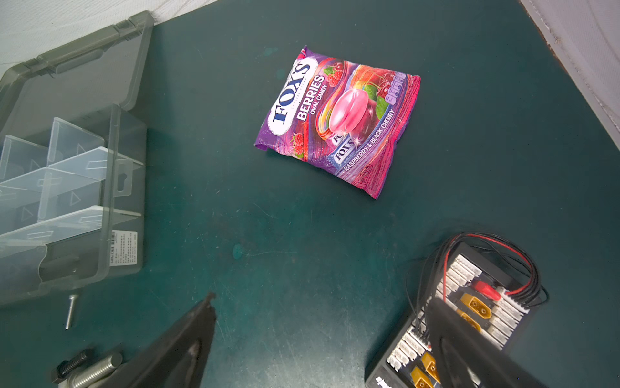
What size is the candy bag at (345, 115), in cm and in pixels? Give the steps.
Physical size: about 14.1 cm
Endpoints: (282, 89), (399, 138)
Size in the image = sqrt((399 - 282)^2 + (138 - 89)^2) = 127 px
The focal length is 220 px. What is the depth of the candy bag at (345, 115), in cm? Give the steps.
Depth = focal length * physical size / size in the image = 220 * 14.1 / 127 = 24.4 cm
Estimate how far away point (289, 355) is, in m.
0.21
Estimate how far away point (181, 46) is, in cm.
34.5
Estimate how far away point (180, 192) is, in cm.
27.5
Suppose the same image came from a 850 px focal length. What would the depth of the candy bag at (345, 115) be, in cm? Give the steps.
Depth = focal length * physical size / size in the image = 850 * 14.1 / 127 = 94.4 cm
